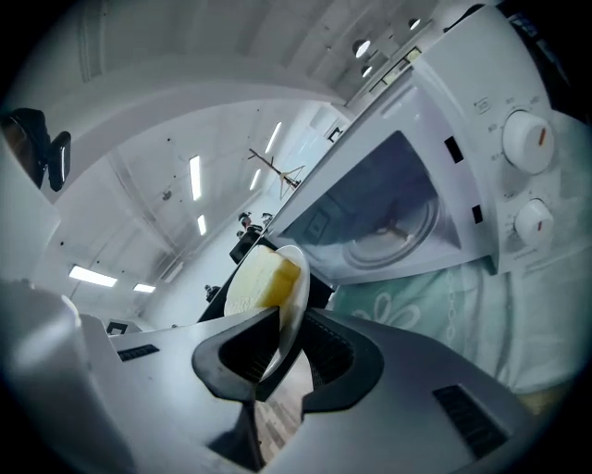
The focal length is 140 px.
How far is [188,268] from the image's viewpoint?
13.959 ft

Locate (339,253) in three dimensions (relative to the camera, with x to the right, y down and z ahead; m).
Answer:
(0.128, 0.045, 0.372)

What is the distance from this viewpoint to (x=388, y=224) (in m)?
0.280

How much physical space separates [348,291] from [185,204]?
4.513 meters

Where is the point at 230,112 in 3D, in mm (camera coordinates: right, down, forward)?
(-1439, -2858, 2408)

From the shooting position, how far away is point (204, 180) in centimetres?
334.9

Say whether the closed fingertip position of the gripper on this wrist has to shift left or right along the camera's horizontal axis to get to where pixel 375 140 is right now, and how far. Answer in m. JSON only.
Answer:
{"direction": "right", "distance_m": 0.078}

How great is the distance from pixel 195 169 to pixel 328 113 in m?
4.340

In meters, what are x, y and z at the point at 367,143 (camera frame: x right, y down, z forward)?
(0.066, -0.083, 0.102)

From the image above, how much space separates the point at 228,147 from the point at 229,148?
63 millimetres

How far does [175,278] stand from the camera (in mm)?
3944

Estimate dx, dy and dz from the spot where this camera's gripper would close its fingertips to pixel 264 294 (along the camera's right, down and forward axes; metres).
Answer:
(-0.017, -0.005, 0.002)

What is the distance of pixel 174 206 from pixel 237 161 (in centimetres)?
230.4

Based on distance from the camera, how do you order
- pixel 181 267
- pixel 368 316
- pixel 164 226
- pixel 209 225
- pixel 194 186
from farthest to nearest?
pixel 209 225 > pixel 181 267 > pixel 164 226 > pixel 194 186 > pixel 368 316

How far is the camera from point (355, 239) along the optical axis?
1.165 ft

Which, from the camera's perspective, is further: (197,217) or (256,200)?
(256,200)

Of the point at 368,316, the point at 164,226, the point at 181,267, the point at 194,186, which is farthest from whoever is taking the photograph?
the point at 181,267

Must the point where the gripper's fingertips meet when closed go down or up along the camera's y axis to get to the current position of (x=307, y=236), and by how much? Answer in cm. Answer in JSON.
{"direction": "up", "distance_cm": 5.4}

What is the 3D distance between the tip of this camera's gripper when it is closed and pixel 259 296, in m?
0.022

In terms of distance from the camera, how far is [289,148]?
15.503ft

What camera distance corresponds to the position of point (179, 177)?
2.619m

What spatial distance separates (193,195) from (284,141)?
3.795m

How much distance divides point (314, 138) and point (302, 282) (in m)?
5.444

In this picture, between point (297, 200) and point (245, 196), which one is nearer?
point (297, 200)

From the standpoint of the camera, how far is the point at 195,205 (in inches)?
146.23

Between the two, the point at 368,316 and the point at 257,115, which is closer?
the point at 368,316

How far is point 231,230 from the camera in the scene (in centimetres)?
522.9
